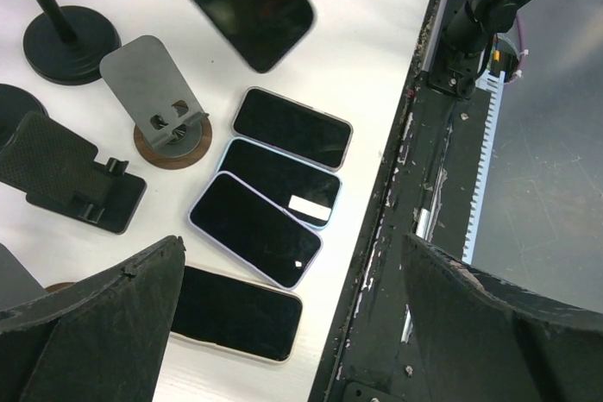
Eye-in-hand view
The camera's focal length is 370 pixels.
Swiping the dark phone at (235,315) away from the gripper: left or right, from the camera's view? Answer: Left.
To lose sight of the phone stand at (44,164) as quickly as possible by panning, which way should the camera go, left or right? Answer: Right.
